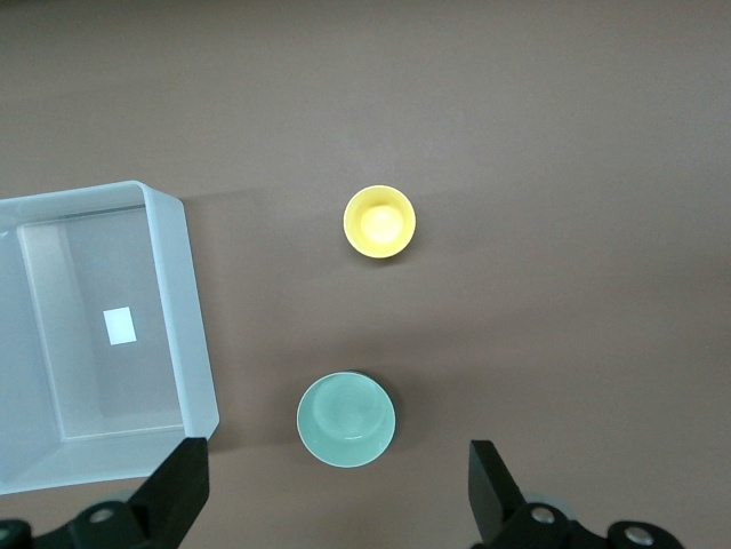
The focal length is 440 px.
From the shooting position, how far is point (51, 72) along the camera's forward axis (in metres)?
0.551

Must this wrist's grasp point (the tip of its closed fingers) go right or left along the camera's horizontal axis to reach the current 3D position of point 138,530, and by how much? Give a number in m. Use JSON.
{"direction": "left", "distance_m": 0.041}

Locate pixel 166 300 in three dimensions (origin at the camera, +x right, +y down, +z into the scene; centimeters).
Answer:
(-22.0, 2.2, 47.8)

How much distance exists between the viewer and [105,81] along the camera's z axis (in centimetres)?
54.9

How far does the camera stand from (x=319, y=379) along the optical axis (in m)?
0.575

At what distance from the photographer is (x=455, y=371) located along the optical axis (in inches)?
22.32

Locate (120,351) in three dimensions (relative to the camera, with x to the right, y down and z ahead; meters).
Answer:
(-0.330, 0.096, 0.583)

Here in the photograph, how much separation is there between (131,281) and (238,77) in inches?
11.56

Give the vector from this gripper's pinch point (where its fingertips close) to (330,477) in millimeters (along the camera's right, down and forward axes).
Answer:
(-41, 201, 423)

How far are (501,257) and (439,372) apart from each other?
16.5 centimetres

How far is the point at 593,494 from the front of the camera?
0.575 metres

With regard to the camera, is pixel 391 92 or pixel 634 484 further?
pixel 634 484

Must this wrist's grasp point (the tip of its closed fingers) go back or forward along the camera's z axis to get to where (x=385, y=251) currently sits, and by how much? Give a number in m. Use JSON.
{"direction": "forward", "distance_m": 0.354}

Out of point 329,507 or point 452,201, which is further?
point 329,507

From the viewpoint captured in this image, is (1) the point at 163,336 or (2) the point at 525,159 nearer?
(2) the point at 525,159

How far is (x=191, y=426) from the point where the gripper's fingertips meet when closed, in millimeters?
394

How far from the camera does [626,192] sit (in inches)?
21.18

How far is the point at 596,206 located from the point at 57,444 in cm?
76.8

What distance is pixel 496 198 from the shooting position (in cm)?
54.5

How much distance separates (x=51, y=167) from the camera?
562mm

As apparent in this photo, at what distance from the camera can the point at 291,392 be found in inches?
22.78

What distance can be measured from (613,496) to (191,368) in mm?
562

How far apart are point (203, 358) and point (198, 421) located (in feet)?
0.269

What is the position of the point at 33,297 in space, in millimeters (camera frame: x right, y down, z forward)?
(-443, 24, 580)

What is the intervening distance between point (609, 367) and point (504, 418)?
0.483 ft
